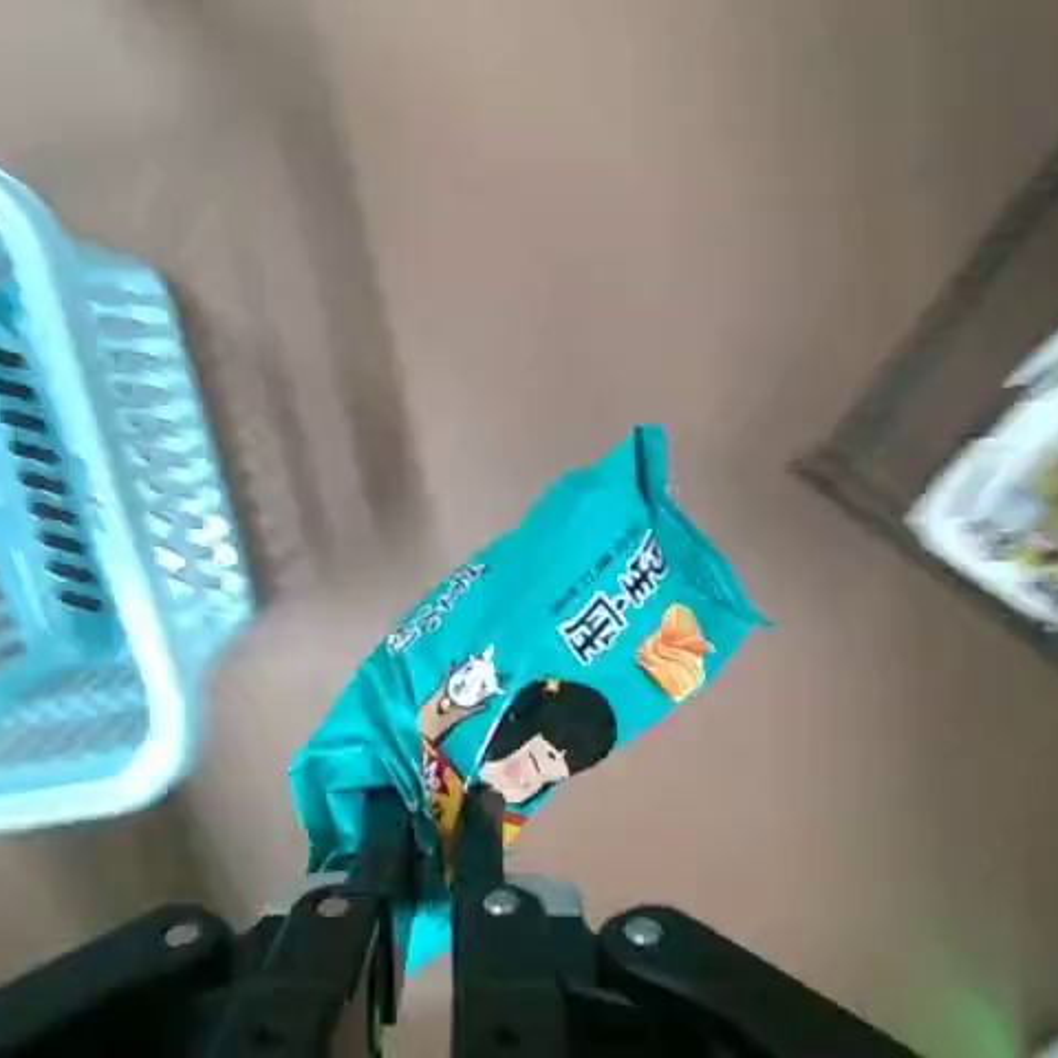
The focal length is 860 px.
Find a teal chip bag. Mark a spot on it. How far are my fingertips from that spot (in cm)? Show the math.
Where the fingertips would meet: pixel (441, 831), depth: about 15.6 cm
Teal chip bag: pixel (600, 611), depth: about 15.1 cm
Forward = object depth - fingertip depth = 15.1 - 15.6 = -0.5 cm
Right of the fingertips: about 2.8 cm
Down from the fingertips: about -4.1 cm
Distance = sqrt(forward^2 + right^2 + down^2) = sqrt((-0.5)^2 + 2.8^2 + (-4.1)^2) = 5.0 cm
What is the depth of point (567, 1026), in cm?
8.2
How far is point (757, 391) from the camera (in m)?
0.51
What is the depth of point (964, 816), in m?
0.56
